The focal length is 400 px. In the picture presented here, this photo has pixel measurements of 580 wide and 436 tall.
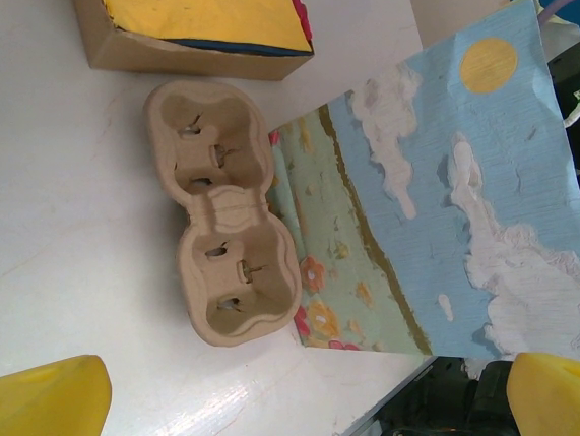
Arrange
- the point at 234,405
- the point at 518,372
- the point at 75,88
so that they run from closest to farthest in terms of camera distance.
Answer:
1. the point at 518,372
2. the point at 75,88
3. the point at 234,405

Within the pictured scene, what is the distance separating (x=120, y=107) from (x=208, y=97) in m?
0.073

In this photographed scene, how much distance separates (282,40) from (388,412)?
0.424 metres

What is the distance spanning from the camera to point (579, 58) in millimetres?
213

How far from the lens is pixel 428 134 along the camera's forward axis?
0.813 ft

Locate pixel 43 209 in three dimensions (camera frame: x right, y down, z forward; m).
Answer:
(-0.173, -0.006, 0.284)

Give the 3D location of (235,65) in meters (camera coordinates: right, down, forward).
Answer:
(-0.051, -0.143, 0.379)

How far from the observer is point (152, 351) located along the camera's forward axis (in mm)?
313

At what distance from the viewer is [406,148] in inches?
10.23

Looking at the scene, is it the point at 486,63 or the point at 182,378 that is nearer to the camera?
the point at 486,63

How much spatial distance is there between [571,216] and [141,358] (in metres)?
0.301

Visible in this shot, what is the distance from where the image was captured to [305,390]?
39.8 cm

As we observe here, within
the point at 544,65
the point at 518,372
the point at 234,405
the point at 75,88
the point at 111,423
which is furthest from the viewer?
the point at 234,405

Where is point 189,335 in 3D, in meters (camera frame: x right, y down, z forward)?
(-0.084, 0.099, 0.334)

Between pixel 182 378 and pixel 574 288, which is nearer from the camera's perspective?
pixel 574 288

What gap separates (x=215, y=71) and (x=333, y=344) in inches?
10.98

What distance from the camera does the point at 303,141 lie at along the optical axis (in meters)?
0.332

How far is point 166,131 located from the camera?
302 millimetres

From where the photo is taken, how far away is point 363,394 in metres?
0.448

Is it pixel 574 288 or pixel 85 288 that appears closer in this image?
pixel 574 288

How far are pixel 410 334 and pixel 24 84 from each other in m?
0.335

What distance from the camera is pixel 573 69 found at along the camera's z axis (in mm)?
206

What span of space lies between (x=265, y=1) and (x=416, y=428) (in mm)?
493
